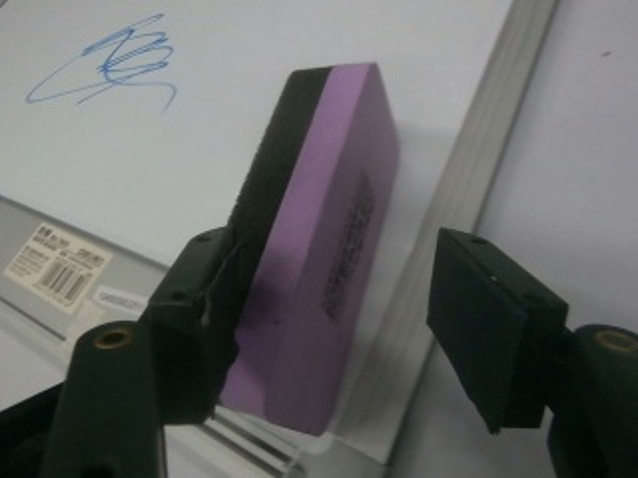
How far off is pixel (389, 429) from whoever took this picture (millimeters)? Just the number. 135
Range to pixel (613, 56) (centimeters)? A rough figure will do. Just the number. 18
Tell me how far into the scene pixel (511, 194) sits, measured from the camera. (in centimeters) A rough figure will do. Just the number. 17
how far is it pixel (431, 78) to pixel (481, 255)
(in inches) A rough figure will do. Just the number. 5
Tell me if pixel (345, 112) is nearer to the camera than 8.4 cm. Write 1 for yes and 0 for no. 0
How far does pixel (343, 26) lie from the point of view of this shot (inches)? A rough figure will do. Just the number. 9
